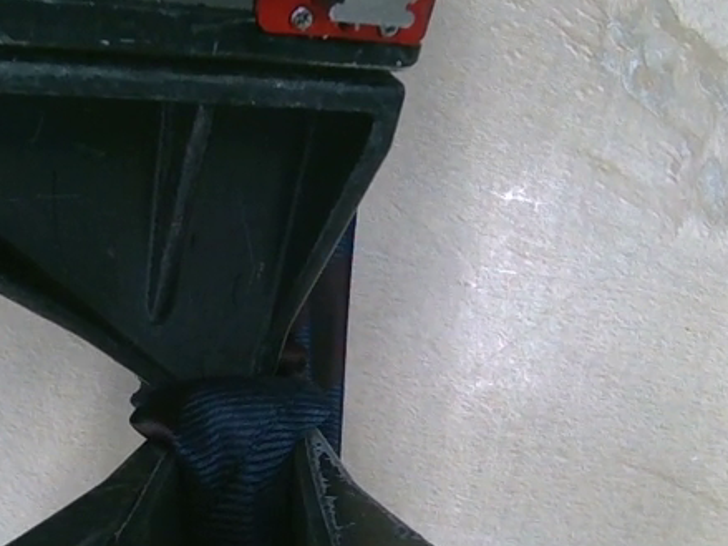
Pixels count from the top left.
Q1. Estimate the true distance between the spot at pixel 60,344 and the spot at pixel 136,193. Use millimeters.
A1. 70

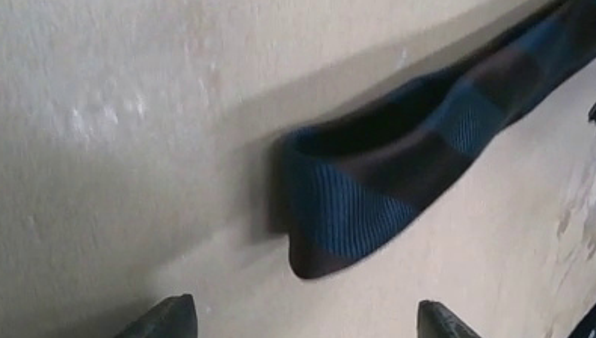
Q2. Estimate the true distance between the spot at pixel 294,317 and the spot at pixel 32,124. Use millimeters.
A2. 102

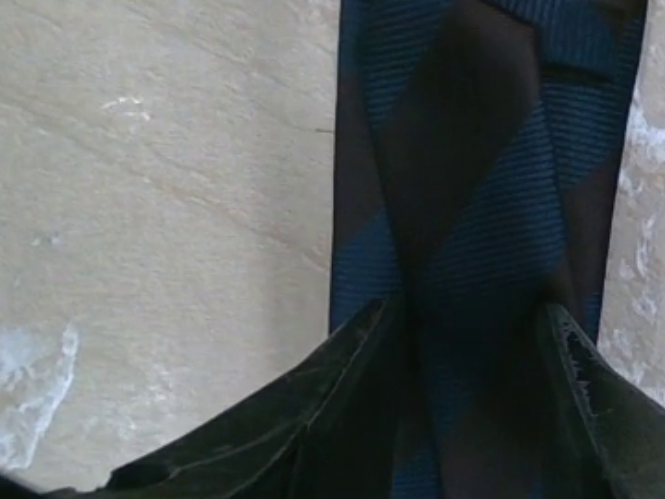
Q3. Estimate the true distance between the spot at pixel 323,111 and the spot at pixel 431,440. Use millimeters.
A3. 69

